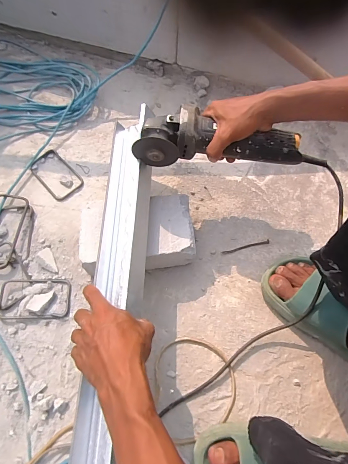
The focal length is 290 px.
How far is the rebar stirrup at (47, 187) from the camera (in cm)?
63.0
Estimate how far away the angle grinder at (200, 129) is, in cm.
48.3
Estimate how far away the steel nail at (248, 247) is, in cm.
57.4
